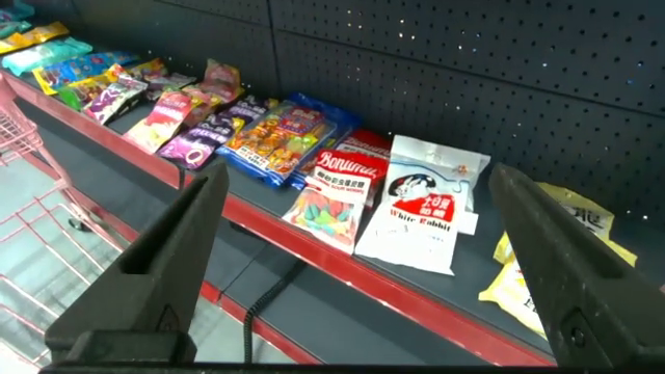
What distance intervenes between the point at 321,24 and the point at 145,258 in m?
0.615

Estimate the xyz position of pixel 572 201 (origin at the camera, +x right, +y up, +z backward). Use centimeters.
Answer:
(38.3, -2.2, -54.6)

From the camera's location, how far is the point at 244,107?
750 mm

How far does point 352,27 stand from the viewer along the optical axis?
0.584 meters

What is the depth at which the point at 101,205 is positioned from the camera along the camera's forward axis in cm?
112.8

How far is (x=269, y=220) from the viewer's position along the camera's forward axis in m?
0.548

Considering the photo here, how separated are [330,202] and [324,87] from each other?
284mm

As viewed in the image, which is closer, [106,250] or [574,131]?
[574,131]

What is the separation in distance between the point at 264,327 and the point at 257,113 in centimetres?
51.2

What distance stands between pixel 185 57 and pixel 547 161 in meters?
0.876

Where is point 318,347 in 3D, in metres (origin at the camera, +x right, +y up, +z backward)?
(-0.034, -0.370, -0.785)

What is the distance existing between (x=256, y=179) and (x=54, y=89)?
24.81 inches

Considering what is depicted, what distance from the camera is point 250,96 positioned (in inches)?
31.06

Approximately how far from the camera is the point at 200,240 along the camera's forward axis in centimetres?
10.3

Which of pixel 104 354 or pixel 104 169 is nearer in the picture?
pixel 104 354

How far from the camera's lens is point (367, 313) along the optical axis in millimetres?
825

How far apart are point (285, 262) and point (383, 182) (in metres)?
0.477

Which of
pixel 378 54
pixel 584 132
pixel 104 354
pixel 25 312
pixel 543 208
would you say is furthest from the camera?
pixel 25 312

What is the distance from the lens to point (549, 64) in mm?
464

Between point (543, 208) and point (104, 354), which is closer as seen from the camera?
point (104, 354)

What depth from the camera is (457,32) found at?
1.643ft

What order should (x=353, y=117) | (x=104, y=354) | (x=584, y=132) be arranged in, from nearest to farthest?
1. (x=104, y=354)
2. (x=584, y=132)
3. (x=353, y=117)

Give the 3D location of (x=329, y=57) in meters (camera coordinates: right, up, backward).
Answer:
(-0.006, 0.248, -0.650)
